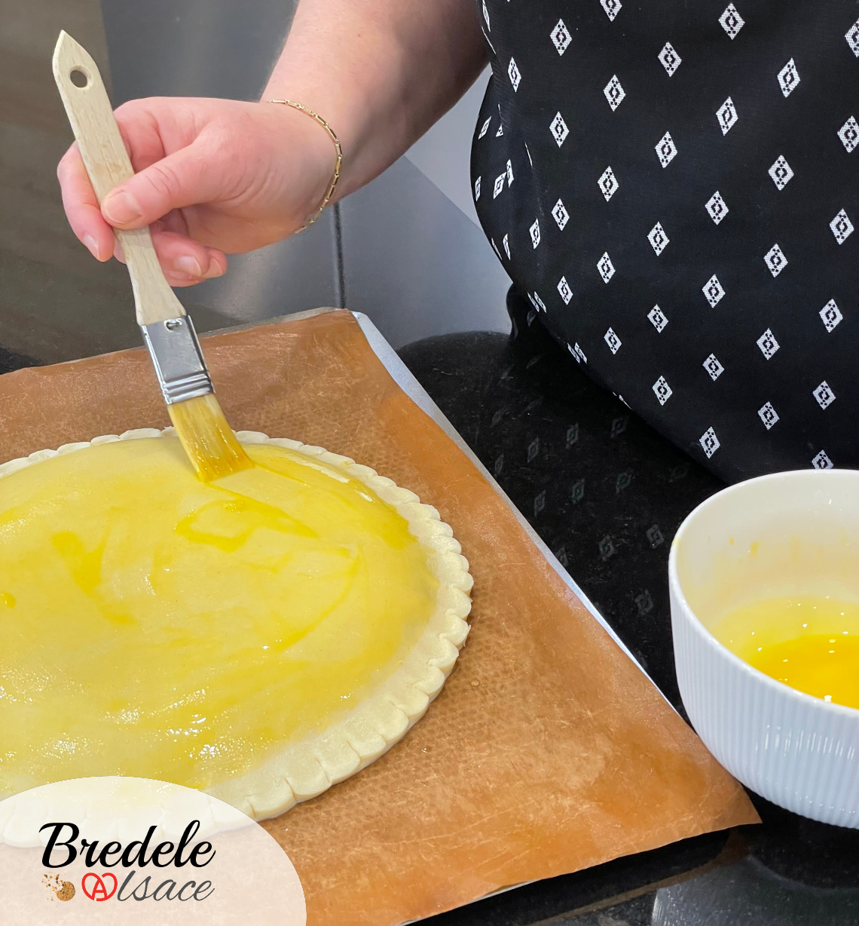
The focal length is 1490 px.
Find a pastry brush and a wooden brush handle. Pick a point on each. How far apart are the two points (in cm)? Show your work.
Pastry brush: at (146, 276), depth ≈ 62.0 cm
Wooden brush handle: at (109, 171), depth ≈ 61.6 cm
Offset across the image ≈ 4.5 cm
Depth offset = 62.0 - 61.6 = 0.4 cm
Straight-line distance = √(offset across the image² + depth offset²) = √(4.5² + 0.4²) = 4.5 cm
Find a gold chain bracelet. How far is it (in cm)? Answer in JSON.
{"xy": [336, 164], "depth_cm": 72.7}
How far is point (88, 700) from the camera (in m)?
0.556
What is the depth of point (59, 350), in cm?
78.2
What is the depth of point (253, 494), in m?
0.612
